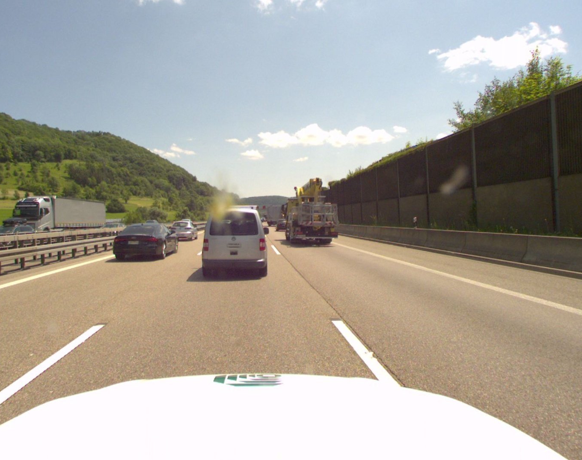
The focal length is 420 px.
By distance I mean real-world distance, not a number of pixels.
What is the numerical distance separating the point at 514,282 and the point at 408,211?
18.3 m

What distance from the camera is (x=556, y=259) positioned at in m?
12.3

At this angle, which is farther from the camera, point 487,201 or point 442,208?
point 442,208

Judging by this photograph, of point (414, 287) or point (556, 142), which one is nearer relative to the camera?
point (414, 287)

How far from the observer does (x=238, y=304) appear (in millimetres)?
7342

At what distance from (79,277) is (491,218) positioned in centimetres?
1646

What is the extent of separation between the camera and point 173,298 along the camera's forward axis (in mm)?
7901

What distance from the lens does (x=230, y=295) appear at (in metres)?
8.20

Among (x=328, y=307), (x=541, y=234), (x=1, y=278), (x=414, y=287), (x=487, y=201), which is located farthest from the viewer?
(x=487, y=201)

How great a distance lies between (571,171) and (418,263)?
5593 millimetres

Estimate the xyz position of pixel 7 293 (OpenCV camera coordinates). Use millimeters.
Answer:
(-6089, 1341, 8216)

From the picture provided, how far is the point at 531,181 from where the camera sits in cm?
1623

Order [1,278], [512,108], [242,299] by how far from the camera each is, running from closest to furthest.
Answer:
[242,299] < [1,278] < [512,108]

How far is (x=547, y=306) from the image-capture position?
753 centimetres

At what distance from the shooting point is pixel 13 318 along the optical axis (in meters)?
6.07

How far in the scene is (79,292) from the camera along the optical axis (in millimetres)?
8522

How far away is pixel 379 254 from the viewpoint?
17.4 metres

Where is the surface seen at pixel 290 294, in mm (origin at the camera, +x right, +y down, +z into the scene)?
(-83, 1259, 8399)

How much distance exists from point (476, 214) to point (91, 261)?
54.9ft

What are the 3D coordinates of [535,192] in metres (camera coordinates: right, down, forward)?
(8.57, -1.35, 16.04)

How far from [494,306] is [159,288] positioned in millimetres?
6468

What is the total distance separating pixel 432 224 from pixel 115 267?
14.6m

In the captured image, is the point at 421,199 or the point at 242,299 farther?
the point at 421,199
